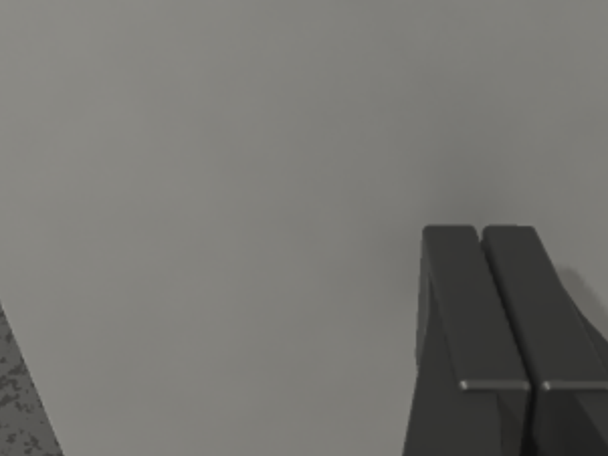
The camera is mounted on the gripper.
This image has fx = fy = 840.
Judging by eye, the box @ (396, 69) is 0.110 m from the camera.
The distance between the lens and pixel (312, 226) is 0.121 m.
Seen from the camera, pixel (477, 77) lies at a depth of 0.109 m.
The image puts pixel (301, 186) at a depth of 0.118 m.
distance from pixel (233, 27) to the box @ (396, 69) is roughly 0.022 m
